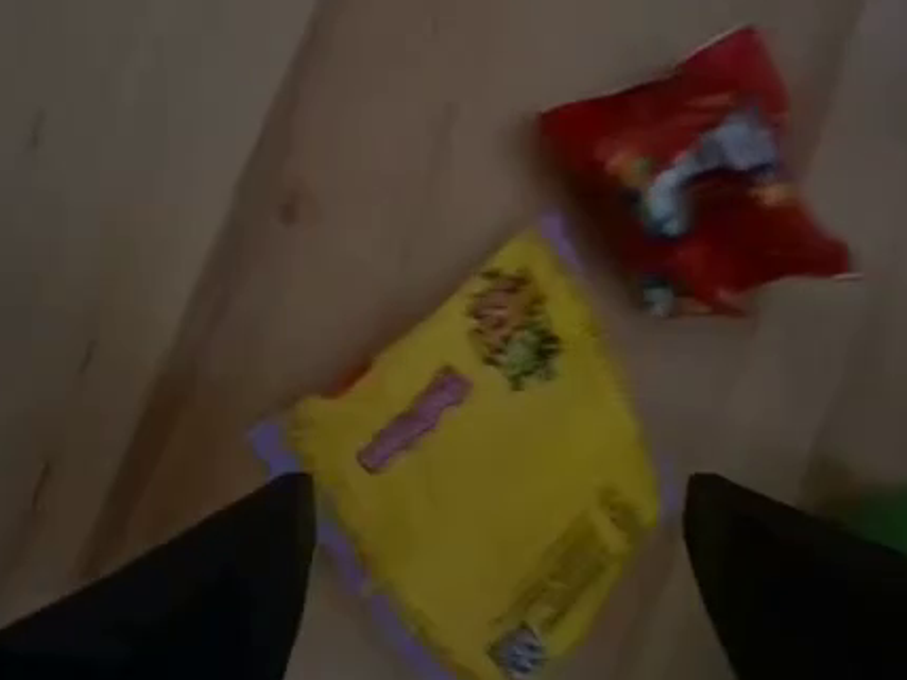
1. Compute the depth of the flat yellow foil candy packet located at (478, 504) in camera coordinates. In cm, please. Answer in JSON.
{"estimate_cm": 13.1}
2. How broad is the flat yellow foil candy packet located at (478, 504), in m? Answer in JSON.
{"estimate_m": 0.066}
